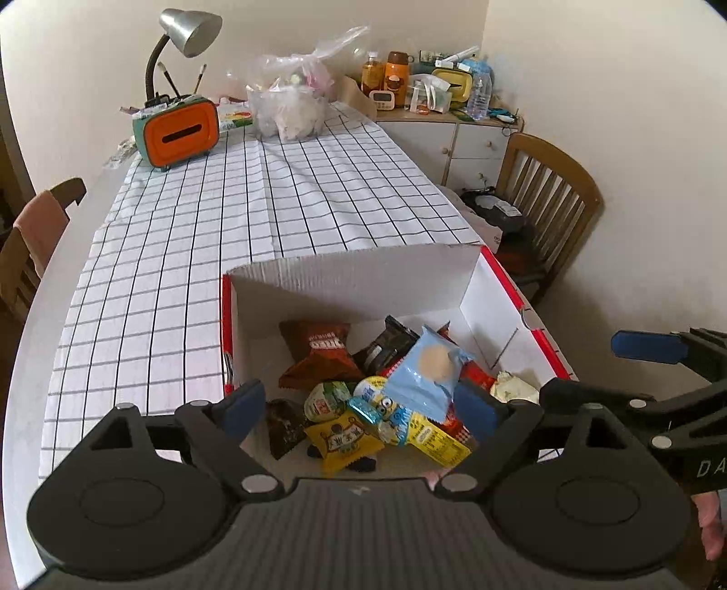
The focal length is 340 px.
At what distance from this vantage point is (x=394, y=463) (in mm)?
296

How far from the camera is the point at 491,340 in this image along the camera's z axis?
14.46 inches

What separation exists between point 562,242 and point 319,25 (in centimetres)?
109.8

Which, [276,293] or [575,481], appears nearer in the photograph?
[575,481]

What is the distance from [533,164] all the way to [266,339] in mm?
1122

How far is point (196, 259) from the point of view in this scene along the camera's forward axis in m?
0.472

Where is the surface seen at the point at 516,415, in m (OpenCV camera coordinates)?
(0.045, 0.032, 0.087)

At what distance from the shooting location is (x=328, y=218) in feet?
1.829

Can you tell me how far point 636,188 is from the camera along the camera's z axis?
0.672 metres

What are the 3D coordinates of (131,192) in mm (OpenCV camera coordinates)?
(-500, -244, 597)

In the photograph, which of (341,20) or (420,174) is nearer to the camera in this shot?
(420,174)

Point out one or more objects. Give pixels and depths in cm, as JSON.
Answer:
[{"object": "open-topped box", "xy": [364, 277], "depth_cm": 36.3}, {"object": "checked tablecloth", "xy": [273, 204], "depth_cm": 57.6}, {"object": "orange holder", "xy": [177, 132], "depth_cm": 61.9}]

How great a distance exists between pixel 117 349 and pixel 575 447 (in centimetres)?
46.3

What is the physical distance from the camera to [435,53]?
3.415ft

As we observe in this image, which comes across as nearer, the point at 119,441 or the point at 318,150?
the point at 119,441

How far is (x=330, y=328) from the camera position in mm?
347

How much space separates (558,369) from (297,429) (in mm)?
239

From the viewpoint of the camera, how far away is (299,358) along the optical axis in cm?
34.7
